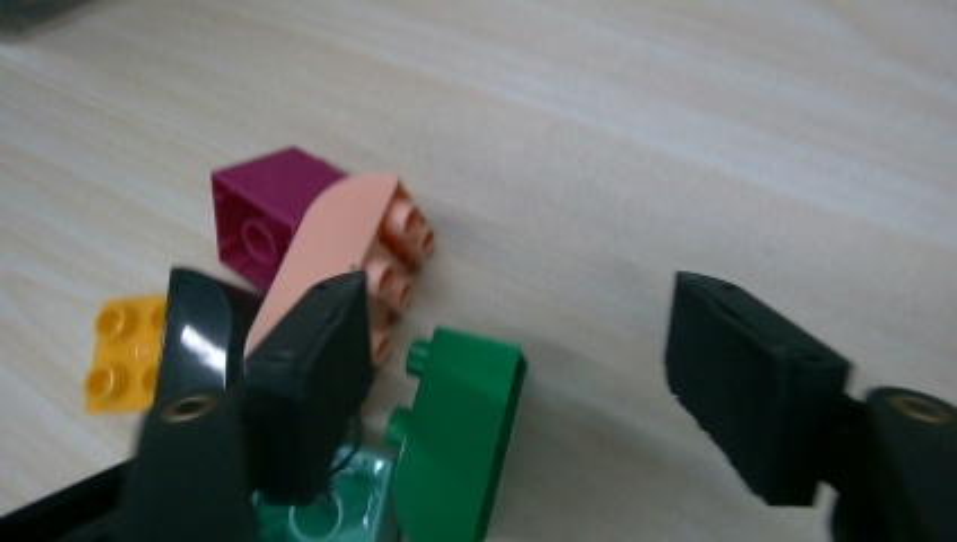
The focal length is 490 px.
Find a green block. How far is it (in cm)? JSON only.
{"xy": [452, 432], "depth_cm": 11.1}
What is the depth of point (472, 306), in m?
0.14
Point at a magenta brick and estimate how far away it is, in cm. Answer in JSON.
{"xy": [267, 188], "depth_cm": 12.9}
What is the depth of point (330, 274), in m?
0.12
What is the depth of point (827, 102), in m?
0.14
